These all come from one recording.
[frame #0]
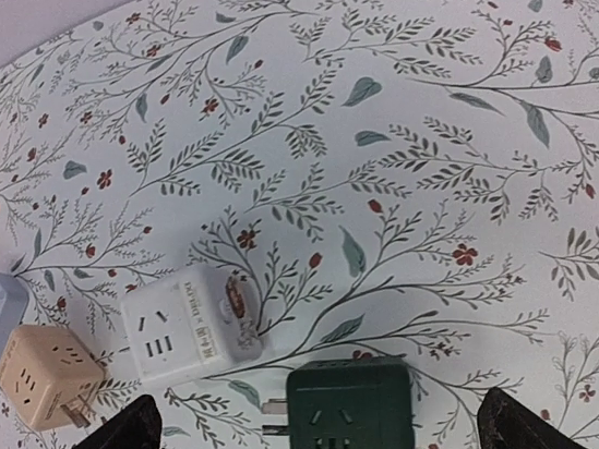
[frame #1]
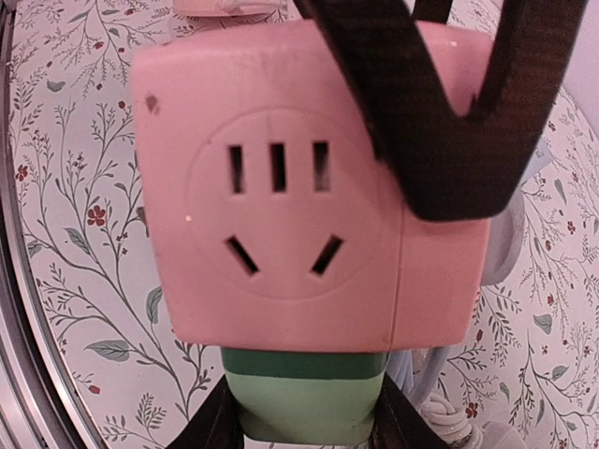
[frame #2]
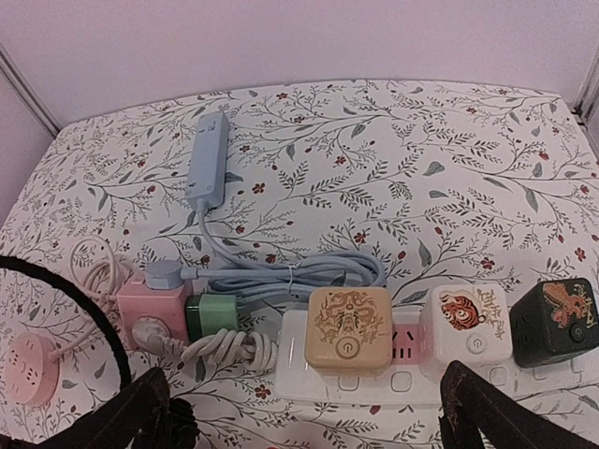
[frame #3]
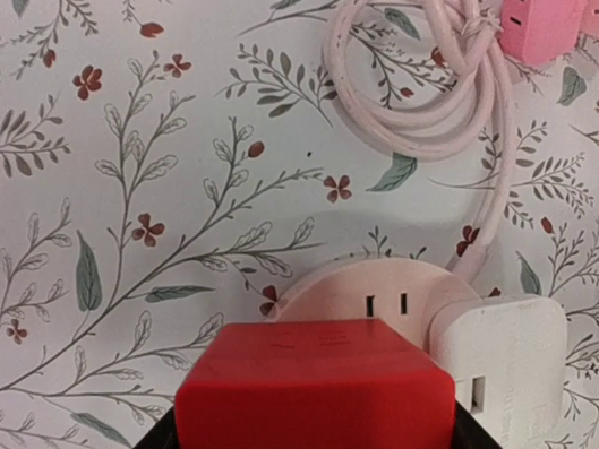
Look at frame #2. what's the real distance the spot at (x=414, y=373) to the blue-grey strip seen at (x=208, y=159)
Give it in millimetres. 339
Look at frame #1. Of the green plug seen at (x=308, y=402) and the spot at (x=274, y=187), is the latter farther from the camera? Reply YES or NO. NO
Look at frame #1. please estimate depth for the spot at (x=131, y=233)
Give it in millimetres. 197
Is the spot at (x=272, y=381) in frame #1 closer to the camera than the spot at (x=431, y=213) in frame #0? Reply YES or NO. YES
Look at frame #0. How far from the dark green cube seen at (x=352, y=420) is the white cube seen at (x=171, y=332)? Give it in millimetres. 97
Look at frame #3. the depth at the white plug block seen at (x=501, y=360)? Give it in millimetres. 116
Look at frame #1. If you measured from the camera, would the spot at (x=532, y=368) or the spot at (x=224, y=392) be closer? spot at (x=224, y=392)
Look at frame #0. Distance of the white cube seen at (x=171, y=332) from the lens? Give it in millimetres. 175
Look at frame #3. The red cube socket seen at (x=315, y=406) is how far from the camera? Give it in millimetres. 70
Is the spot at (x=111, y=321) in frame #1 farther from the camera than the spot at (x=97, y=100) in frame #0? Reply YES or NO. NO
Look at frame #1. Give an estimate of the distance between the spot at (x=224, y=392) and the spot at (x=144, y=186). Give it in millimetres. 61
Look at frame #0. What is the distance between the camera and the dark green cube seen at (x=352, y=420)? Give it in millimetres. 148
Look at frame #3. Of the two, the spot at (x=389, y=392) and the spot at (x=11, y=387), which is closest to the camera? spot at (x=389, y=392)
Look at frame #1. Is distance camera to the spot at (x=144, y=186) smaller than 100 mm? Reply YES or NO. YES
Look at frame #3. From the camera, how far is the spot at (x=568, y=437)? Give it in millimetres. 165
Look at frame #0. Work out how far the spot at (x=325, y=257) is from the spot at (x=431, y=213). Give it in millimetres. 72
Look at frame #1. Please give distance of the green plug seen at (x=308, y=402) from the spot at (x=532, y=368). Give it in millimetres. 270
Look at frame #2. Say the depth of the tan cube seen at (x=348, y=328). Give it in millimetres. 196
